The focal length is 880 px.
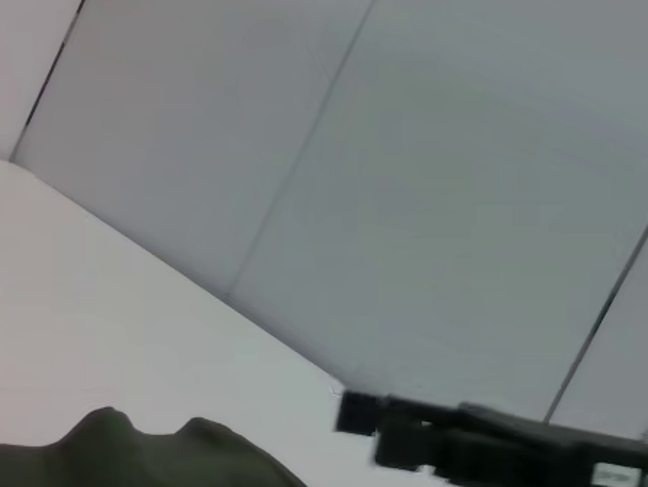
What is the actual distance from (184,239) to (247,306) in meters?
0.122

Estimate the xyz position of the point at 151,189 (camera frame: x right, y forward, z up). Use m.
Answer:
(-0.211, 1.096, 0.067)

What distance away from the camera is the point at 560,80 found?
2.860 ft

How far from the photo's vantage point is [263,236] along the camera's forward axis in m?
1.012

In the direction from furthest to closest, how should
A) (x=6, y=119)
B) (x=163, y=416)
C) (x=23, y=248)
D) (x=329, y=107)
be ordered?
(x=6, y=119) > (x=329, y=107) > (x=23, y=248) > (x=163, y=416)

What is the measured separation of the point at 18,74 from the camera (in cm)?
115.4

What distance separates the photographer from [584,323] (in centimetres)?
82.9

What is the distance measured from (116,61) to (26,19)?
11.7 centimetres

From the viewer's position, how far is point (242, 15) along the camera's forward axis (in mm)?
1061

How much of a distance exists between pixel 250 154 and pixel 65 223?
22.1cm

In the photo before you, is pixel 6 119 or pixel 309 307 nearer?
pixel 309 307

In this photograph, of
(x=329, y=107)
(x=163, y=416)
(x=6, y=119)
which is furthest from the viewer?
(x=6, y=119)

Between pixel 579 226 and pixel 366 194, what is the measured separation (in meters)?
0.233

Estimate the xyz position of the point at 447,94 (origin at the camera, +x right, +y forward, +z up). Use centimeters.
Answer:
(13.0, 92.7, 15.7)

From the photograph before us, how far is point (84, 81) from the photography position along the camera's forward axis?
3.809ft

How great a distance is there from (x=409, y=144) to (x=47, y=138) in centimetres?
51.4

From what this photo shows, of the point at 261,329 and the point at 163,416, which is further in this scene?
the point at 261,329

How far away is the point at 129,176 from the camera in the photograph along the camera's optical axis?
111.4 centimetres

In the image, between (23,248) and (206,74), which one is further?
(206,74)

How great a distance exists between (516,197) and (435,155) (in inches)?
3.95

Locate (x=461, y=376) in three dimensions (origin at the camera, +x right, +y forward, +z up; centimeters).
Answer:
(13.8, 87.9, -13.3)

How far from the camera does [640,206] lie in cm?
82.1

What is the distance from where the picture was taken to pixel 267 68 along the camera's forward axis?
3.401 ft
